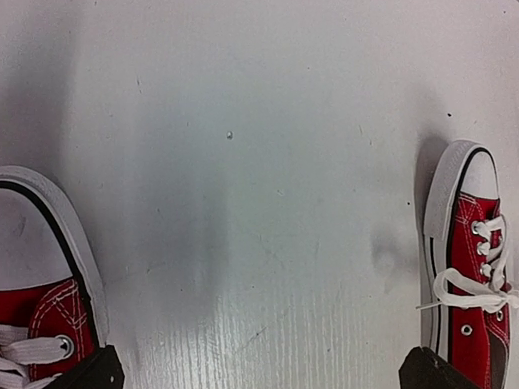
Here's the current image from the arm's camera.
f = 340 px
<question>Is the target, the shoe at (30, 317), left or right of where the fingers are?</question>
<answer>left</answer>
